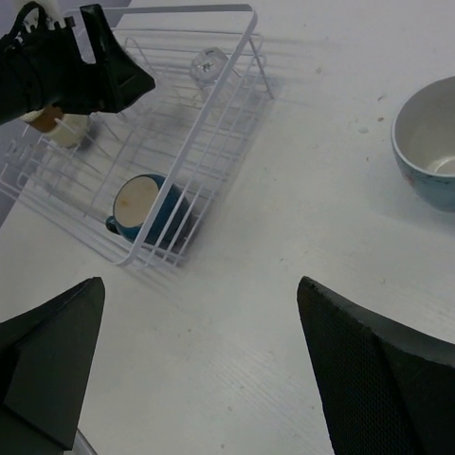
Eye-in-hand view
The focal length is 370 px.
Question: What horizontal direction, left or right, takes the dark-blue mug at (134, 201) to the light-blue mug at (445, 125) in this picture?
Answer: right

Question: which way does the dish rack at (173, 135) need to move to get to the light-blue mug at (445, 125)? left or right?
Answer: right

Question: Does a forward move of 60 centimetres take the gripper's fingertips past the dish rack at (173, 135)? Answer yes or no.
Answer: yes

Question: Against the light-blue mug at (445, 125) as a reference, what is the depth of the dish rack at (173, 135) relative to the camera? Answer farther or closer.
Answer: farther

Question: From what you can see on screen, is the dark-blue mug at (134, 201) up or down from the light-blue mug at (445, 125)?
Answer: down

